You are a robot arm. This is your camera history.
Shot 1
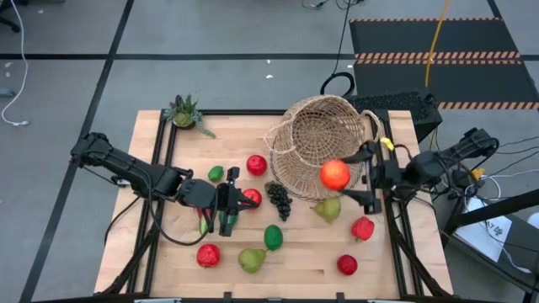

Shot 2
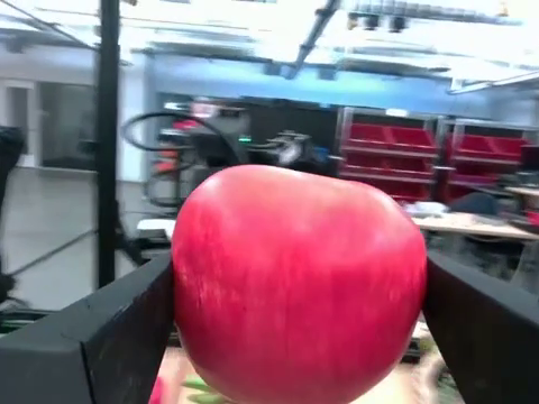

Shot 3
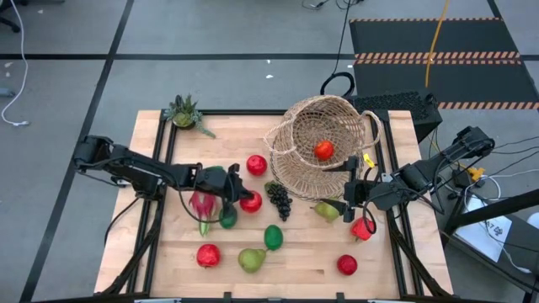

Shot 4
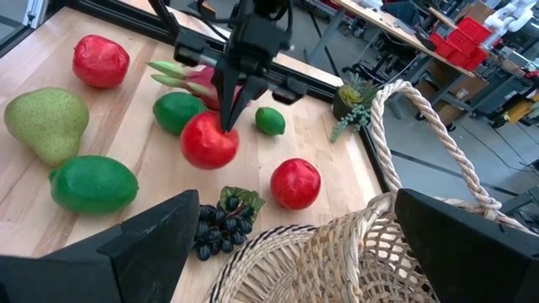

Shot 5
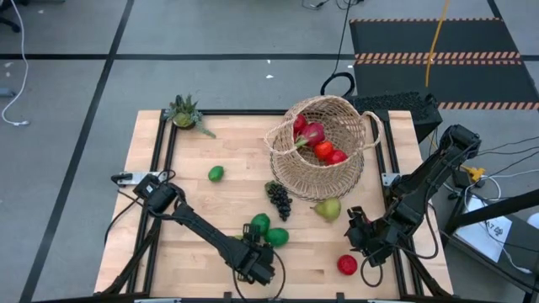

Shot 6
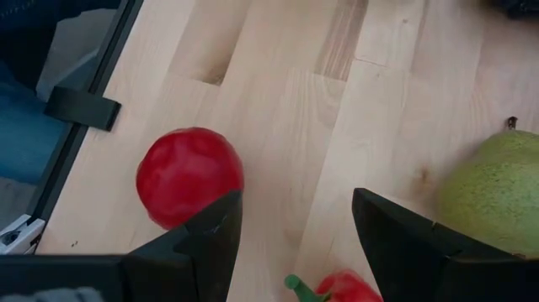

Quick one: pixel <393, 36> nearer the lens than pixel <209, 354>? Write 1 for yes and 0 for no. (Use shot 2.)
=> 0
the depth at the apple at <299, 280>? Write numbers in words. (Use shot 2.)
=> Seventy-nine millimetres
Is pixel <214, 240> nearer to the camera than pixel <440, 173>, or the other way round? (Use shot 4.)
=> Pixel <214, 240>
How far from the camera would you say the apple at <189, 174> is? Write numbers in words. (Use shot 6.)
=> One hundred forty-nine millimetres
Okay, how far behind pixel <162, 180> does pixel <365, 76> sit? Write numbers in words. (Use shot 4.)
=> Two thousand seven hundred eighty-one millimetres
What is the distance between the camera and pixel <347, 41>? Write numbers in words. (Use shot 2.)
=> Four thousand four hundred sixty-eight millimetres
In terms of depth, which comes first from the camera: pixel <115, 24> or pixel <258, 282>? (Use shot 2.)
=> Pixel <258, 282>
